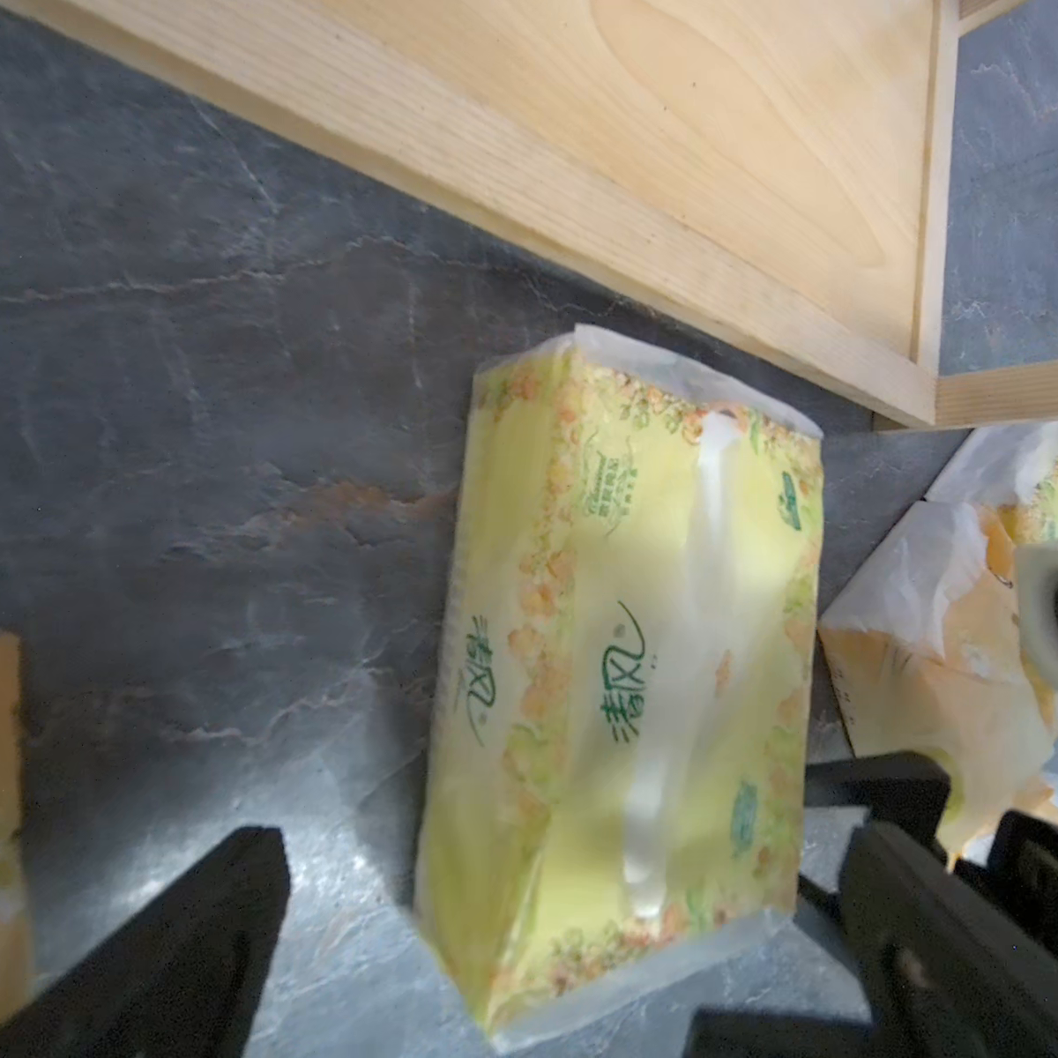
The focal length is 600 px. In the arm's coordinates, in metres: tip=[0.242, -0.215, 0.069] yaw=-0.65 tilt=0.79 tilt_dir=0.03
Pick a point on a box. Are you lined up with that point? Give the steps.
Box: at (625, 687)
Going straight down, the gripper lands at: (447, 780)
Offset right in the picture ≈ 0.031 m
Offset up in the picture ≈ 0.017 m
Picture right, in the arm's axes = (cos(yaw), sin(yaw)) = (cos(-0.65), sin(-0.65)) = (0.796, -0.605)
Picture up, in the arm's axes = (-sin(yaw), cos(yaw)) = (0.605, 0.796)
Move = offset right × picture right + offset up × picture up = 0.031 × (0.796, -0.605) + 0.017 × (0.605, 0.796) = (0.035, -0.005) m
Target = tip + move = (0.242, -0.215) + (0.035, -0.005) = (0.277, -0.220) m
Distance to move = √(0.035² + (-0.005)²) = 0.035 m
Lined up (within 0.02 m)? 0.035 ≥ 0.02, so no
